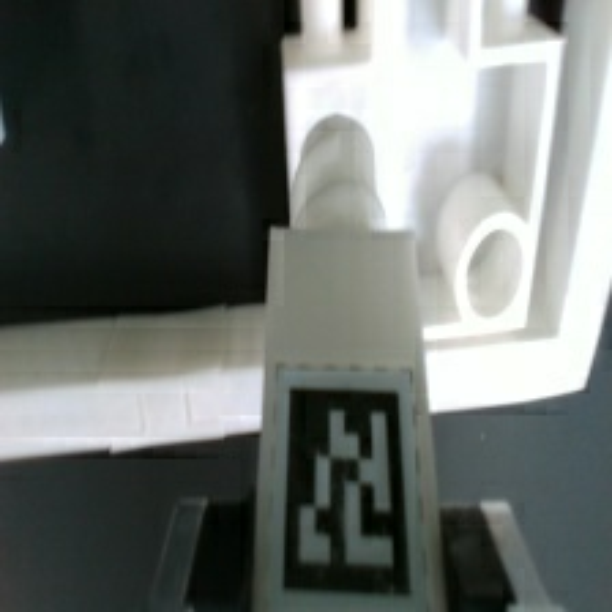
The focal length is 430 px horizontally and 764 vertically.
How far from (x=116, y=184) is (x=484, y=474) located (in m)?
0.22

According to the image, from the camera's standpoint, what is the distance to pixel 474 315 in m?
0.19

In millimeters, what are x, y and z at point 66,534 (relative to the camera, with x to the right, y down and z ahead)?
(-138, 74, 245)

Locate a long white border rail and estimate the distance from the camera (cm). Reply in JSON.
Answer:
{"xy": [124, 383], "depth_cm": 18.3}

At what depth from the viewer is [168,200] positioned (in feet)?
0.63

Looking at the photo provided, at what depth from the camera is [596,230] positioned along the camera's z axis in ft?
0.59

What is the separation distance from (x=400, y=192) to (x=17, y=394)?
17.1 cm

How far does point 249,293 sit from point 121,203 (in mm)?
61

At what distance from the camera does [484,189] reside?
0.19m

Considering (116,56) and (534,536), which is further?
(534,536)

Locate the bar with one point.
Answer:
(342, 329)

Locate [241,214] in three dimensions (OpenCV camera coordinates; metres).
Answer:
(-0.031, -0.022, 0.197)

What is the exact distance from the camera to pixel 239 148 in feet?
0.62

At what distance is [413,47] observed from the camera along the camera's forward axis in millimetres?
181

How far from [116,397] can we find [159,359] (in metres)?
0.02

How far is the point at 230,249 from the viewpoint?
0.661ft

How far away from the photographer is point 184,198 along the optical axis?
19.2 cm

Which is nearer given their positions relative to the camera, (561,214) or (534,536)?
(561,214)

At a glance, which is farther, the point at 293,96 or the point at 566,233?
the point at 566,233
